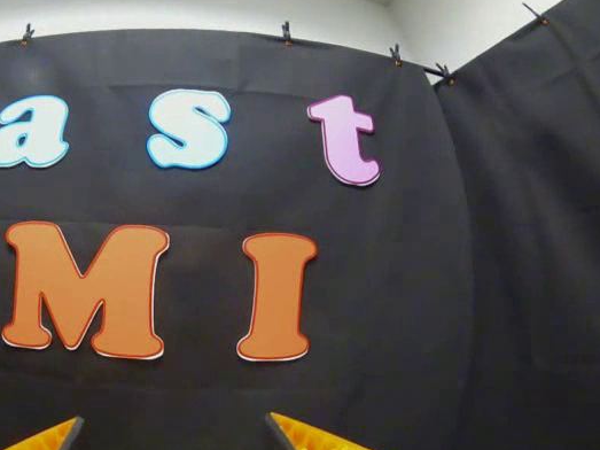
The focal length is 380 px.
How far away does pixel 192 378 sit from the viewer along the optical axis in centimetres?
69.7

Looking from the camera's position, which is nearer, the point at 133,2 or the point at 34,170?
the point at 34,170

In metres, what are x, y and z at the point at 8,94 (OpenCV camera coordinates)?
(-0.729, -0.436, 0.709)

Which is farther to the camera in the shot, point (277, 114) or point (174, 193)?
point (277, 114)

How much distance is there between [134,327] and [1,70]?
35.93 inches

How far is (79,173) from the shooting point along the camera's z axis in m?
0.719

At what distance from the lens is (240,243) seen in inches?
31.47

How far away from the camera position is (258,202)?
0.837m

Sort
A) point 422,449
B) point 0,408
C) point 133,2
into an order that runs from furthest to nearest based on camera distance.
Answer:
1. point 133,2
2. point 422,449
3. point 0,408

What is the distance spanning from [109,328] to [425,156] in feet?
3.281

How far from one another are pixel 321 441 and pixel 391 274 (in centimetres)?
81.7

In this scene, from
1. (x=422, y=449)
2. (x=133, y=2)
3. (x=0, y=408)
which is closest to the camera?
(x=0, y=408)

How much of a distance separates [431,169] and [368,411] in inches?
30.01

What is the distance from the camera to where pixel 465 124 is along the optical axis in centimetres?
115.1

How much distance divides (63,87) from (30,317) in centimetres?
66.9

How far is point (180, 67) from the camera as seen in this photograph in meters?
0.874

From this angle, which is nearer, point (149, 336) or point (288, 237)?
point (149, 336)

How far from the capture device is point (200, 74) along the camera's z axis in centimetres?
88.5

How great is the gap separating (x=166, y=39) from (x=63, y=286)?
2.659ft

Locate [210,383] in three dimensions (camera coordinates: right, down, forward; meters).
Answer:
(-0.172, 0.384, 0.707)

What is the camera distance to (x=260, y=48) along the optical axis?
978 mm

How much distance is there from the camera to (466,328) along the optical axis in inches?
36.89

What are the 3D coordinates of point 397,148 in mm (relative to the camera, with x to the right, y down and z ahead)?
(297, -248, 1038)
